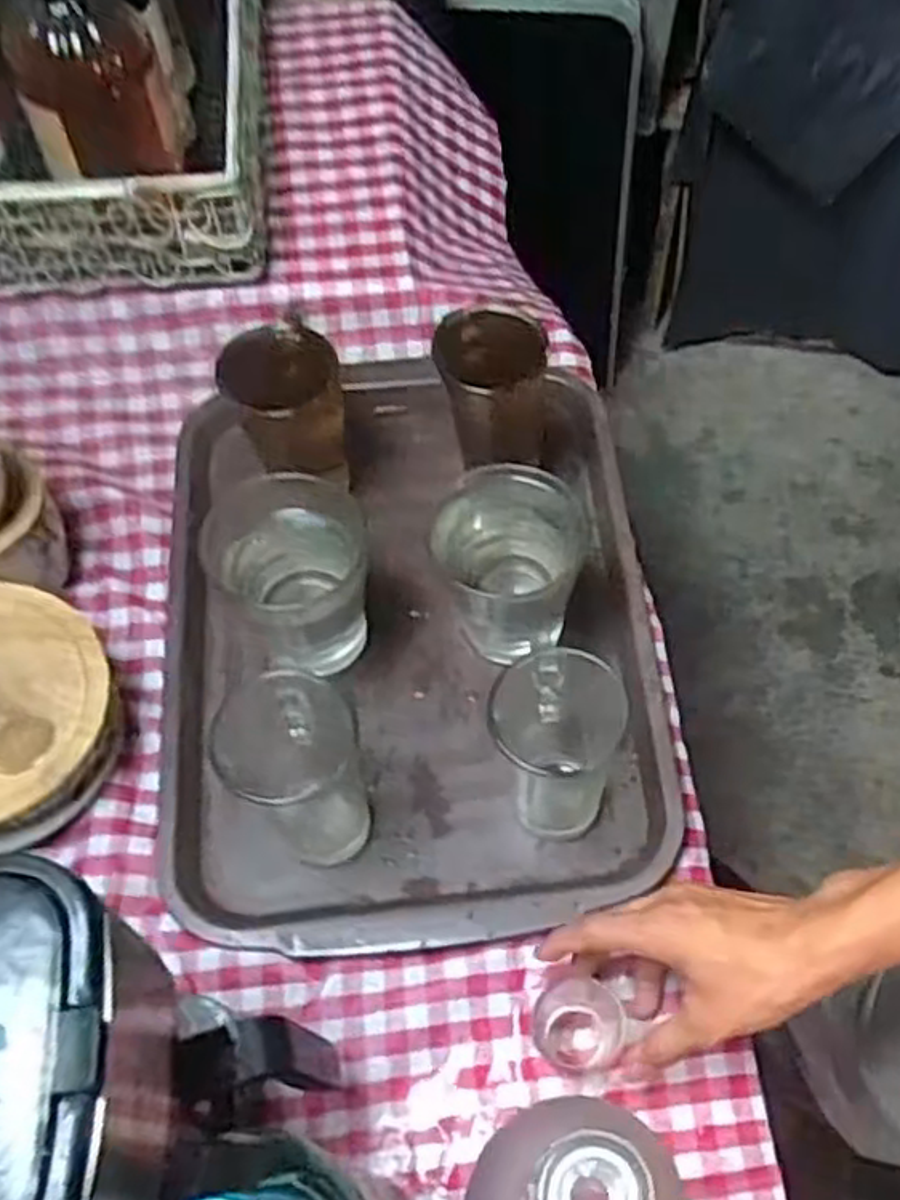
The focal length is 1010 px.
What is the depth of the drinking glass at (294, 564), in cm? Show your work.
Edges: (284, 474), (284, 667)
True span ≈ 11.9 cm
Span in the image = 667 - 474 = 193 px
Distance = focal length × true span / span in the image = 1010 × 11.9 / 193 = 62.3 cm
